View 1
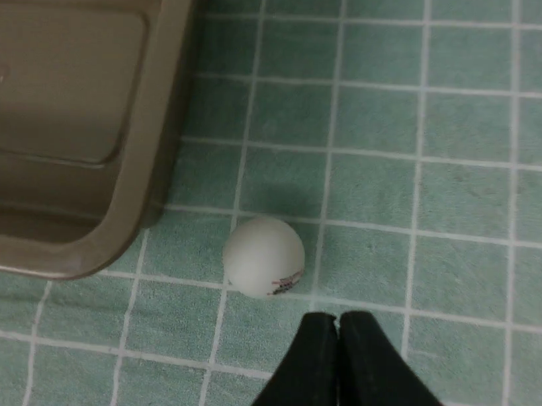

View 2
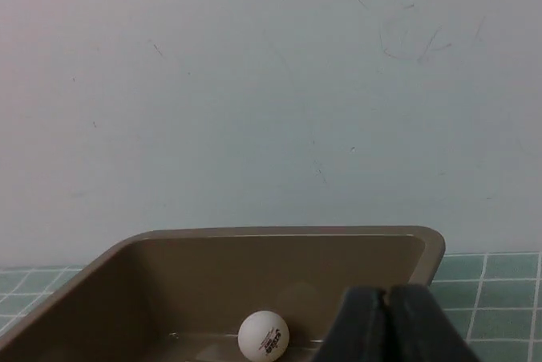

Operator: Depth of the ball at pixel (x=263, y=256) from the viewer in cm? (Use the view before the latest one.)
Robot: 28.2 centimeters.
